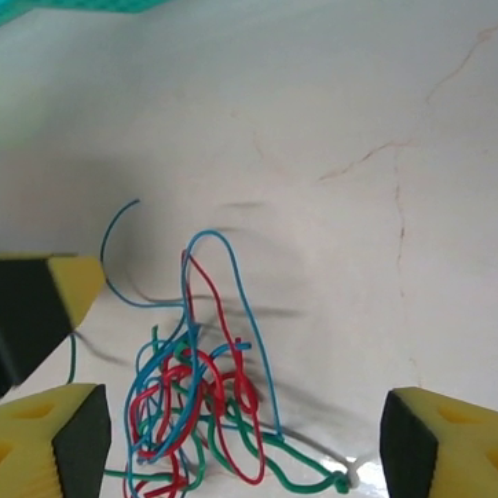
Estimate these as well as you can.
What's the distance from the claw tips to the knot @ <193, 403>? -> 16.3 cm
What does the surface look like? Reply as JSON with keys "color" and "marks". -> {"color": "pale grey-white", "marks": "thin reddish-brown crack-like lines"}
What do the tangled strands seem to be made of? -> They look like thin, flexible cord or plastic-coated wire.
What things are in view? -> A tangle of blue, red and green cords, yellow and black gripper parts, and a bit of something teal at the top left edge are in view.
